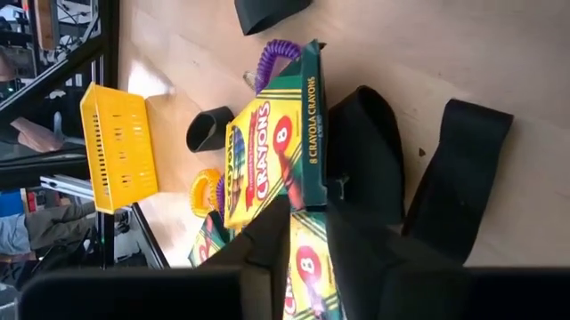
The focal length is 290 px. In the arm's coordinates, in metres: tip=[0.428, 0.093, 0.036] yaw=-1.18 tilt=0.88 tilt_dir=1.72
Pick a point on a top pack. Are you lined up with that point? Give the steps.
Top pack: pixel (266, 152)
Spot straight below the gripper: (361, 191)
Offset right in the picture ≈ -0.044 m
Offset up in the picture ≈ 0.015 m
Picture right, in the arm's axes = (cos(yaw), sin(yaw)) = (cos(-1.18), sin(-1.18)) = (0.381, -0.925)
Picture up, in the arm's axes = (-sin(yaw), cos(yaw)) = (0.925, 0.381)
Move = offset right × picture right + offset up × picture up = -0.044 × (0.381, -0.925) + 0.015 × (0.925, 0.381) = (-0.003, 0.046) m
New position = tip + move = (0.428, 0.093) + (-0.003, 0.046) = (0.425, 0.139) m
Length of the move = √((-0.003)² + 0.046²) = 0.046 m
Lined up (within 0.02 m)? 0.046 ≥ 0.02, so no
